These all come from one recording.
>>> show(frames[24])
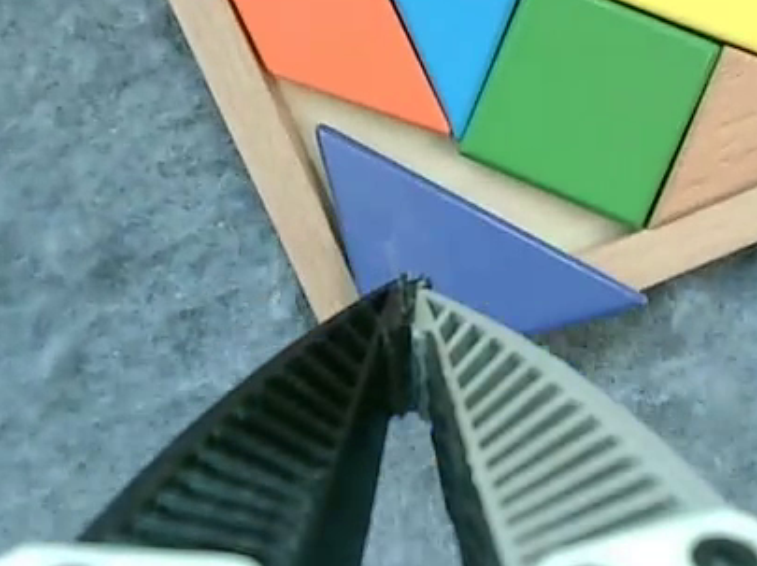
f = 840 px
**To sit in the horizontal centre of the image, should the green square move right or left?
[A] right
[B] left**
[B] left

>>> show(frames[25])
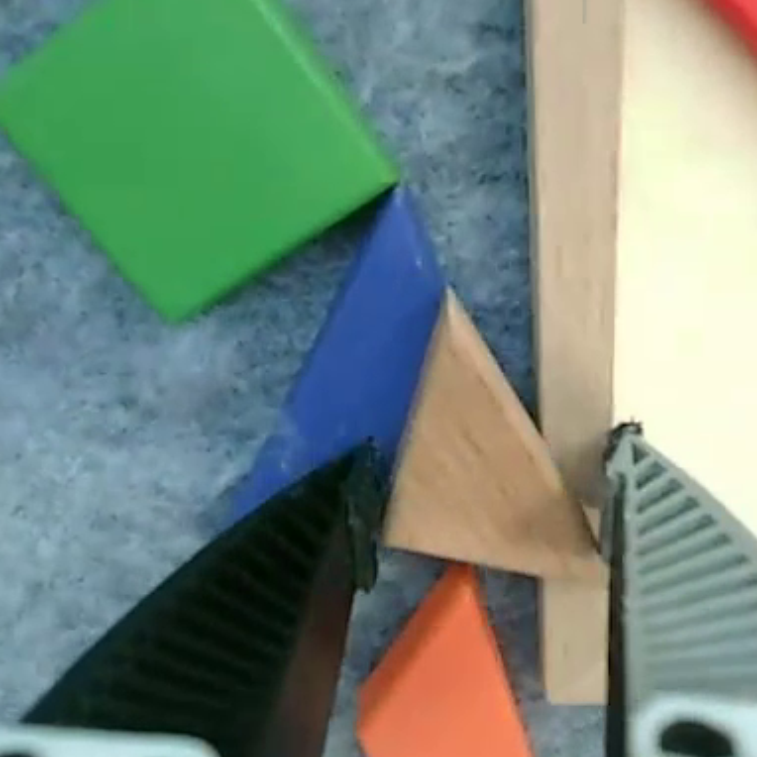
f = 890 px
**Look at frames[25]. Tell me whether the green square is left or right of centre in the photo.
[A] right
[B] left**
[B] left

